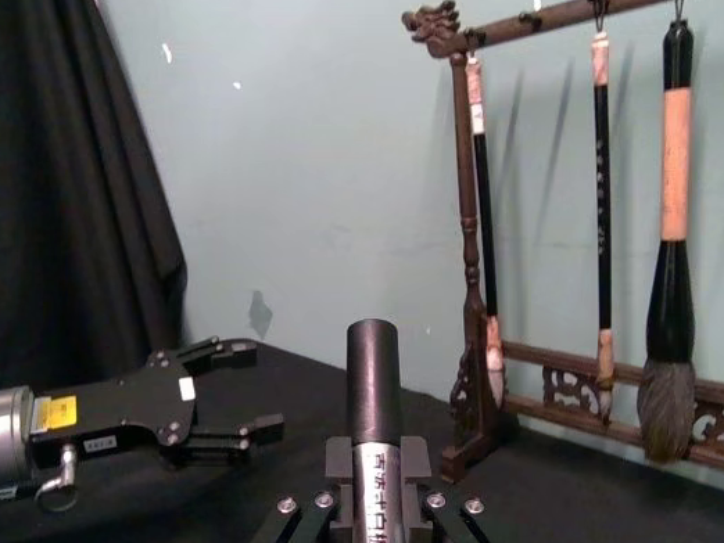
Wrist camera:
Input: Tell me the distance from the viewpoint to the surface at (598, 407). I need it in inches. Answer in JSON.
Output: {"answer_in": 14.9}
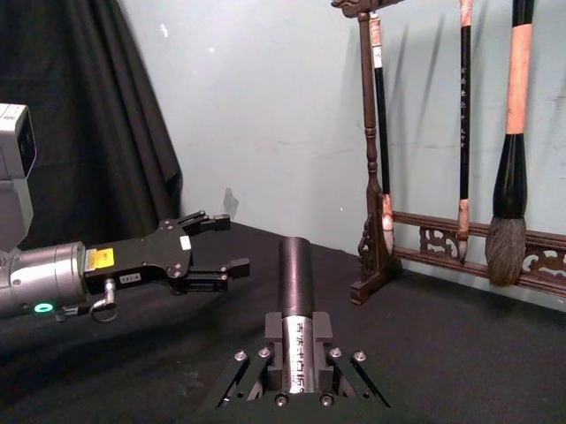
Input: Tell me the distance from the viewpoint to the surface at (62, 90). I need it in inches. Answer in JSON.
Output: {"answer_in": 33.7}
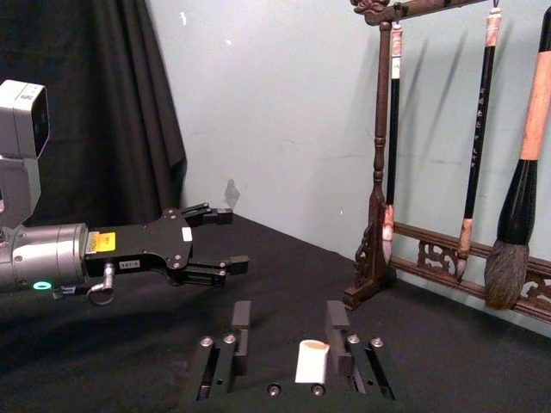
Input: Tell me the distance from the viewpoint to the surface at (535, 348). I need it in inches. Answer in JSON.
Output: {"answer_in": 13.4}
